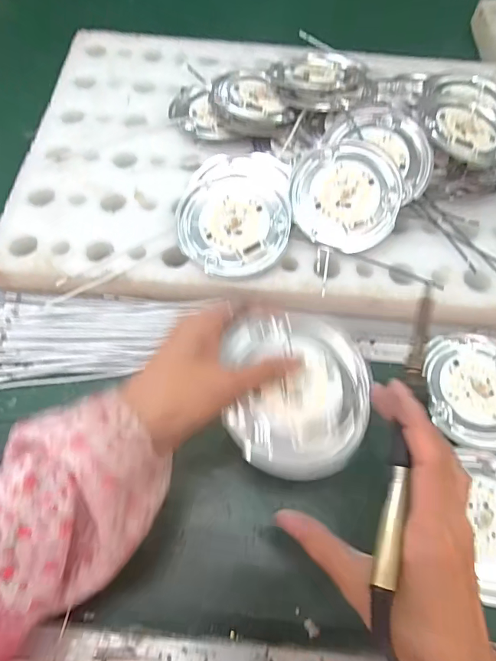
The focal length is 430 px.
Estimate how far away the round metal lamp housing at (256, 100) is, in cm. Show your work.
Edges: (214, 111), (293, 112)
Actual size ≈ 8.3 cm
Size in the image = √((293 - 214)² + (112 - 111)²) = 79 px
Depth = focal length · actual size / size in the image = 430 · 8.3 / 79 = 45.2 cm
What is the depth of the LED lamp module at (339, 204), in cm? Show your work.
Edges: (347, 140), (347, 254)
Actual size ≈ 10.8 cm
Size in the image = 254 - 140 = 114 px
Depth = focal length · actual size / size in the image = 430 · 10.8 / 114 = 40.7 cm
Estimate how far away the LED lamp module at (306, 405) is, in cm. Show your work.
Edges: (295, 313), (295, 480)
Actual size ≈ 10.9 cm
Size in the image = 480 - 313 = 167 px
Depth = focal length · actual size / size in the image = 430 · 10.9 / 167 = 28.1 cm
